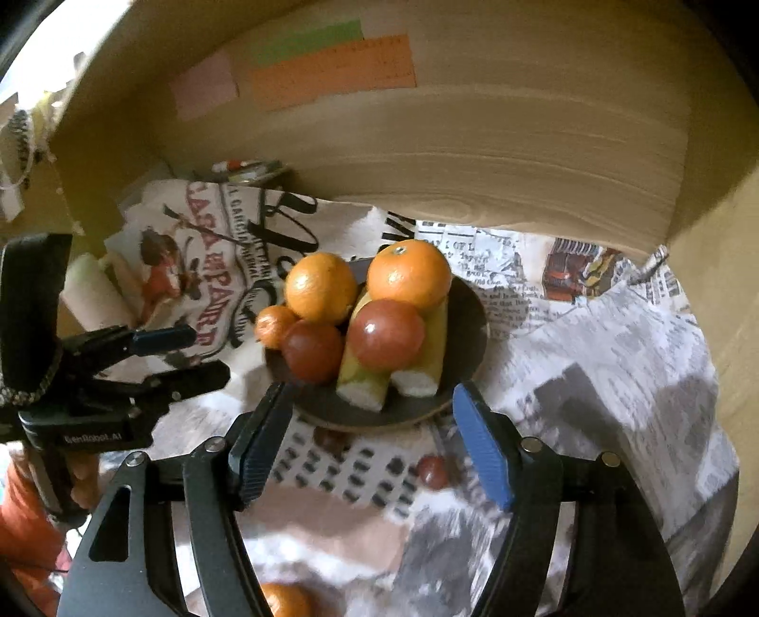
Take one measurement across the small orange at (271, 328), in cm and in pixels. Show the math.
Actual size ≈ 3.9 cm
Endpoints: (261, 344), (286, 306)
Size in pixels = √((286 - 261)² + (344 - 306)²) = 45 px
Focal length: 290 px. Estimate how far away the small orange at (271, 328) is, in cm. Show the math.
Depth = focal length · actual size / size in pixels = 290 · 3.9 / 45 = 25.1 cm
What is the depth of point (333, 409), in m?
0.203
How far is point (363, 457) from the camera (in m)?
0.184
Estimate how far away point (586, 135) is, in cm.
19.2
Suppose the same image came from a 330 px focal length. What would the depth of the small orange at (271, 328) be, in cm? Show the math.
Depth = focal length · actual size / size in pixels = 330 · 3.9 / 45 = 28.6 cm
